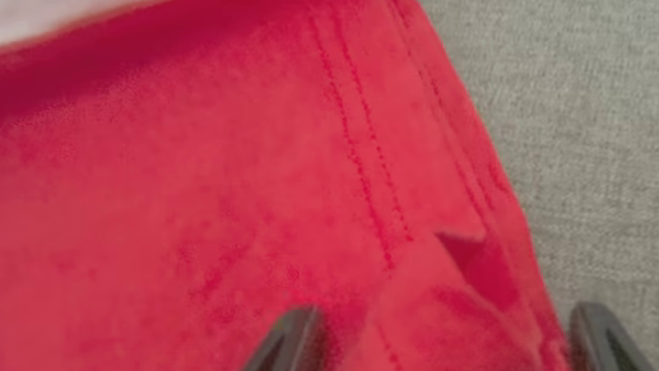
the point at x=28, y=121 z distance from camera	0.16 meters
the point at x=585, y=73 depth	0.14 meters
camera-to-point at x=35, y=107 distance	0.16 meters
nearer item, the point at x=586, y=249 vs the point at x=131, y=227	The point at x=586, y=249
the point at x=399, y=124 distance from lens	0.13 meters
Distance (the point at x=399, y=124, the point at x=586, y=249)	0.05 meters
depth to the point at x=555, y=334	0.10 meters
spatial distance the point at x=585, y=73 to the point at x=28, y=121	0.13 meters
